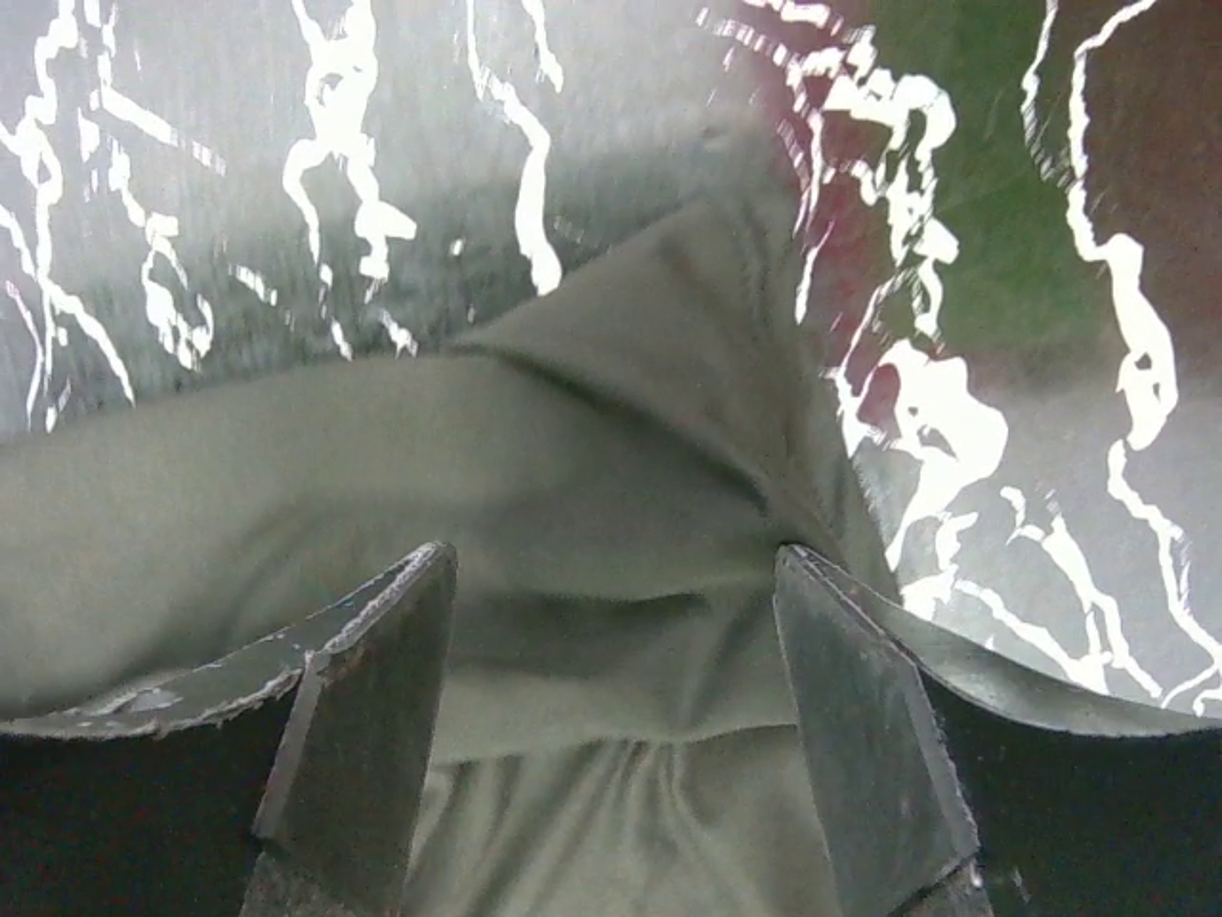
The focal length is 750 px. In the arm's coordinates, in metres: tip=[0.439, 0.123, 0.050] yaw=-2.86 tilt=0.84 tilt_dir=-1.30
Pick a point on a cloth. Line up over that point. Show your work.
Cloth: pixel (617, 449)
Where the gripper would land: (609, 550)
Offset right in the picture ≈ 0.001 m
Offset up in the picture ≈ 0.023 m
Picture right, in the arm's axes = (cos(yaw), sin(yaw)) = (cos(-2.86), sin(-2.86)) = (-0.961, -0.278)
Picture up, in the arm's axes = (-sin(yaw), cos(yaw)) = (0.278, -0.961)
Move = offset right · picture right + offset up · picture up = 0.001 · (-0.961, -0.278) + 0.023 · (0.278, -0.961) = (0.005, -0.022) m
New position = tip + move = (0.439, 0.123) + (0.005, -0.022) = (0.444, 0.101) m
Distance to move = √(0.005² + (-0.022)²) = 0.023 m
Lined up already (within 0.02 m)? 0.023 ≥ 0.02, so no
